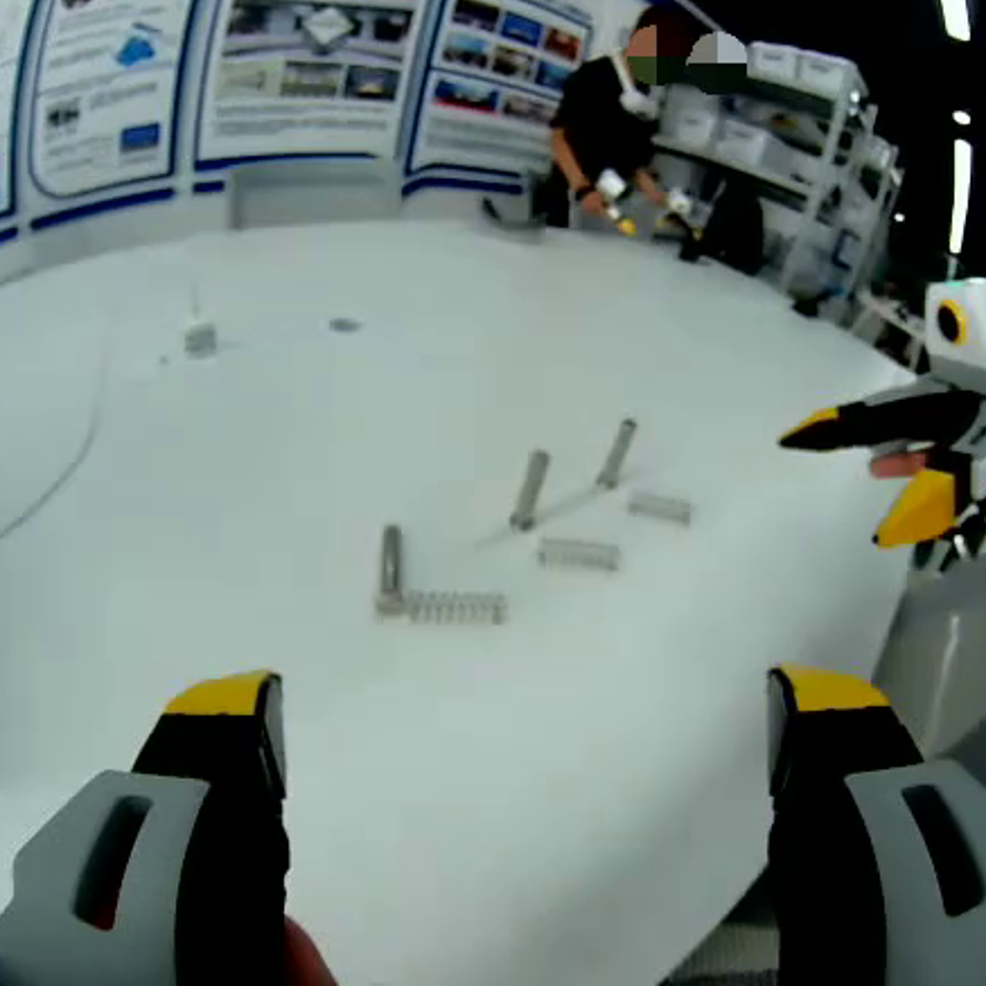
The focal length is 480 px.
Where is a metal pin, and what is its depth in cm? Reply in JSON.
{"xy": [522, 517], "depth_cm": 31.0}
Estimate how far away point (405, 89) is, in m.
1.678
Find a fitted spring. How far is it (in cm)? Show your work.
Pixel: (456, 608)
Endpoints: (406, 605), (506, 608)
Size in the image = sqrt((506 - 406)^2 + (608 - 605)^2) = 100 px
True size: about 5.5 cm
Depth = focal length * true size / size in the image = 480 * 5.5 / 100 = 26.4 cm
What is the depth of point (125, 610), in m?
0.190
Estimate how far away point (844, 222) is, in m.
2.309
